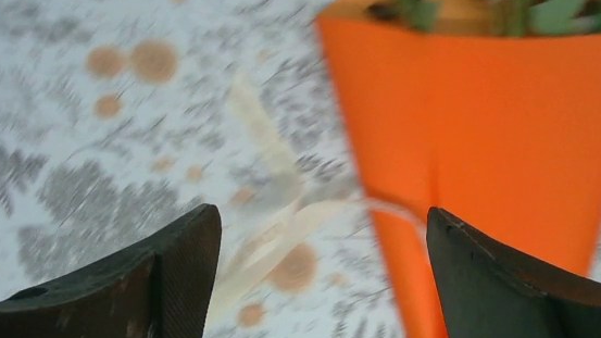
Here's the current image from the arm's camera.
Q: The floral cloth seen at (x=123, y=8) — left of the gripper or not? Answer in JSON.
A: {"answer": true}
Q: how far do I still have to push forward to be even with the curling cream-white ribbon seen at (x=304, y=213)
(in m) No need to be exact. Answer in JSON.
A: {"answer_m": 0.14}
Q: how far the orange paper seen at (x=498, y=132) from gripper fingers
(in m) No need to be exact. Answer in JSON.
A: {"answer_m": 0.30}
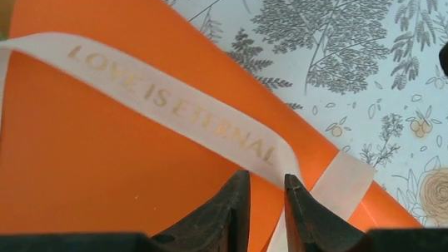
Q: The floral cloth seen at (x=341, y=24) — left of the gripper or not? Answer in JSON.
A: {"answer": false}
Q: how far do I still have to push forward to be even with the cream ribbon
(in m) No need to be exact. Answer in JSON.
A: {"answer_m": 0.05}
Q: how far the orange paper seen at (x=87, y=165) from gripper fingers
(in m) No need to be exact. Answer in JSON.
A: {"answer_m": 0.10}
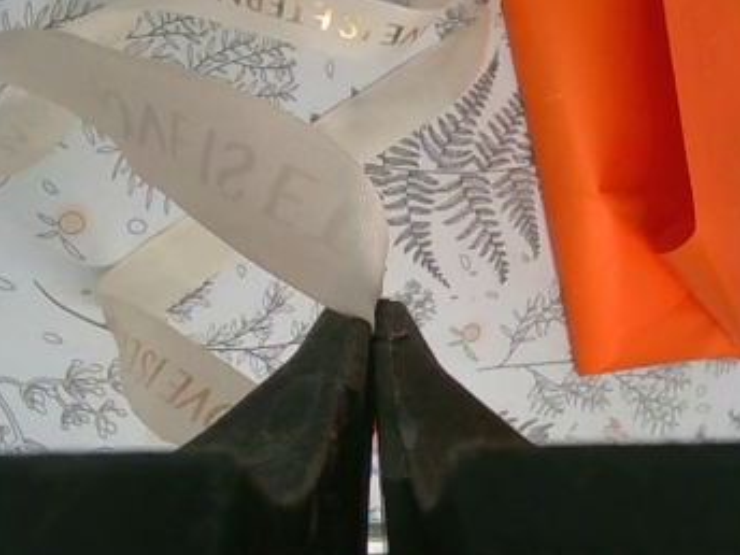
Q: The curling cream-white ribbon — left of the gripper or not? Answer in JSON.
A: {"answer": true}
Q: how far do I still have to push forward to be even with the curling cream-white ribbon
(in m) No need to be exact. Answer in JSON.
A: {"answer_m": 0.02}
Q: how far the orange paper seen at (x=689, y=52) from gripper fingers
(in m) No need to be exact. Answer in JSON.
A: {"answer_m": 0.26}
